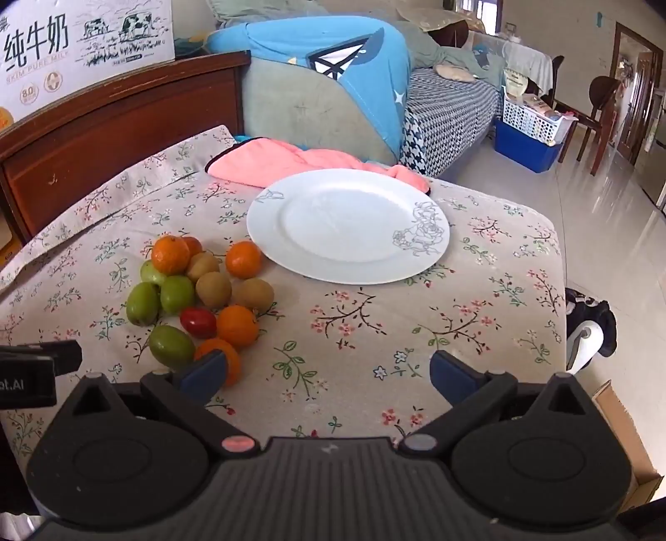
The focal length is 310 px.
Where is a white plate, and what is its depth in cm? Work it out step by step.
Position in the image: (341, 226)
Edges: (246, 217), (449, 235)
Apparent size = sqrt((449 - 246)^2 + (235 - 217)^2) = 204 px
Real size ≈ 20.0 cm
Distance from the camera = focal length * real size / apparent size = 310 * 20.0 / 204 = 30.4 cm
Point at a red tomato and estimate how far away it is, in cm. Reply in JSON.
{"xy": [200, 322], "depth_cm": 20.5}
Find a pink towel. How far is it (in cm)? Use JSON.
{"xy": [257, 162], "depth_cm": 38.5}
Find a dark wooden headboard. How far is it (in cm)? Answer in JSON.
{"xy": [128, 115], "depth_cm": 33.6}
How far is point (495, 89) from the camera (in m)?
1.354
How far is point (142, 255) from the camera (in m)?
0.278
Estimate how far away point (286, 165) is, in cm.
37.8
